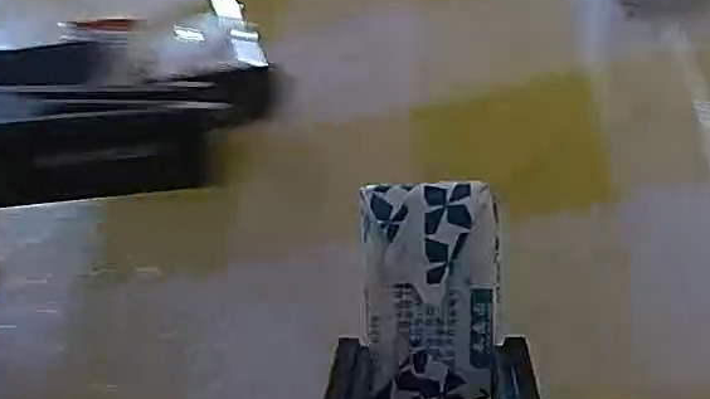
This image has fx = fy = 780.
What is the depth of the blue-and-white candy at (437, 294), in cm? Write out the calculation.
True span ≈ 2.3 cm
Edge pixels: (364, 297), (500, 292)
Span in the image = √((500 - 364)² + (297 - 292)²) = 136 px
Depth = focal length · true span / span in the image = 780 · 2.3 / 136 = 13.2 cm
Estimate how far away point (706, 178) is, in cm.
19.2
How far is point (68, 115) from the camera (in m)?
0.166
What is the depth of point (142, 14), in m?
0.353
